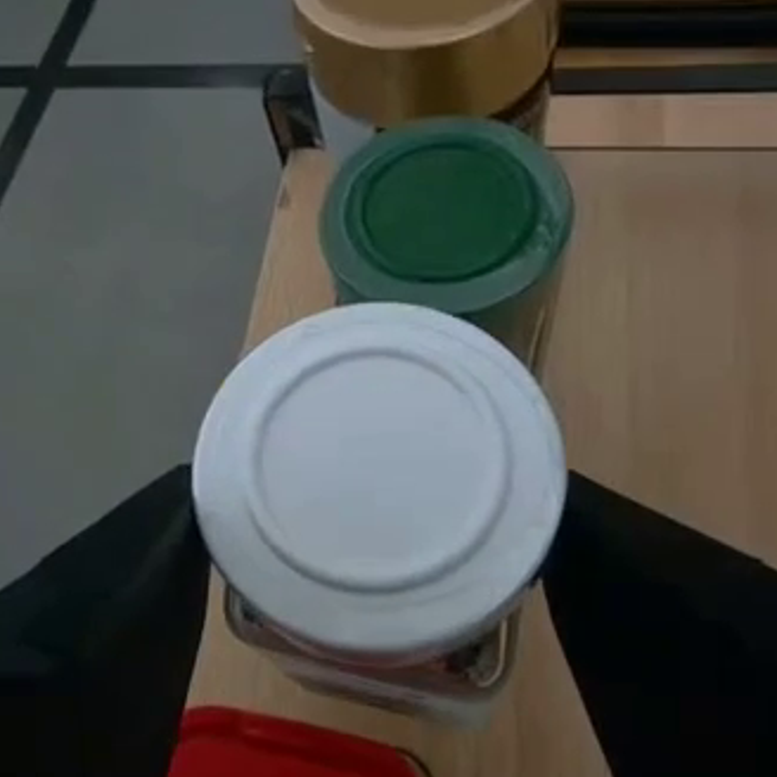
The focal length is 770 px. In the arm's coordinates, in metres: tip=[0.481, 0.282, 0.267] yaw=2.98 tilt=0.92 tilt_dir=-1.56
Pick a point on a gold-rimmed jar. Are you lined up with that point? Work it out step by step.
Gold-rimmed jar: pixel (427, 27)
Where the gripper would land if lowered straight down: (376, 506)
Gap right in the picture ≈ 0.016 m
Gap up in the picture ≈ 0.103 m
Picture right, in the arm's axes = (cos(yaw), sin(yaw)) = (cos(2.98), sin(2.98)) = (-0.987, 0.161)
Picture up, in the arm's axes = (-sin(yaw), cos(yaw)) = (-0.161, -0.987)
Move = gap right × picture right + gap up × picture up = 0.016 × (-0.987, 0.161) + 0.103 × (-0.161, -0.987) = (-0.032, -0.099) m
New position = tip + move = (0.481, 0.282) + (-0.032, -0.099) = (0.449, 0.183) m
Distance to move = √((-0.032)² + (-0.099)²) = 0.104 m
Lined up (within 0.02 m)? 0.104 ≥ 0.02, so no
